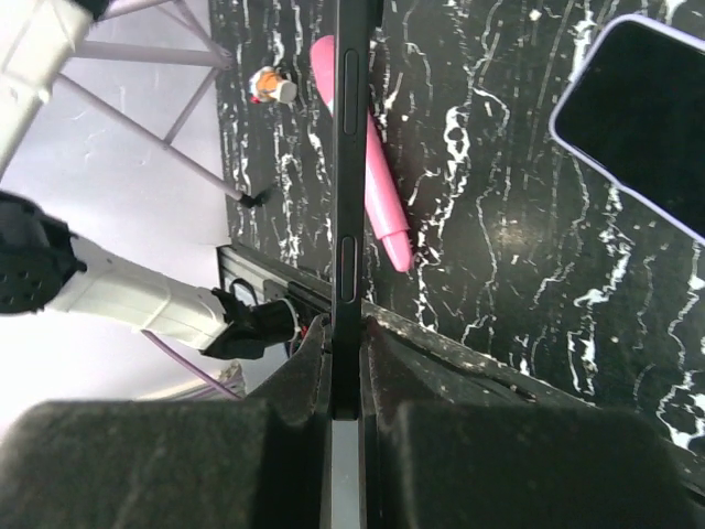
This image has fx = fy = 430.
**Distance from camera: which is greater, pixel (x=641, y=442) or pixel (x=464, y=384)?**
Pixel (x=464, y=384).

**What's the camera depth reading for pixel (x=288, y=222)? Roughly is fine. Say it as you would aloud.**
Six hundred twelve millimetres.

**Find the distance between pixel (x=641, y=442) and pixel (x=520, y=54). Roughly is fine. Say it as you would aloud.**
Three hundred nineteen millimetres.

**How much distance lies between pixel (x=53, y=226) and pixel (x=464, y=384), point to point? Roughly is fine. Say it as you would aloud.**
Four hundred one millimetres.

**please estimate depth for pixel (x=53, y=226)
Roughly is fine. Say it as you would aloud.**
Three hundred eighty-six millimetres.

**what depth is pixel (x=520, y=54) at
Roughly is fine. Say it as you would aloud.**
Two hundred ninety-three millimetres.

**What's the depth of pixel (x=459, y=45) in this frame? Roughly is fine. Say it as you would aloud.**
Three hundred thirty millimetres.

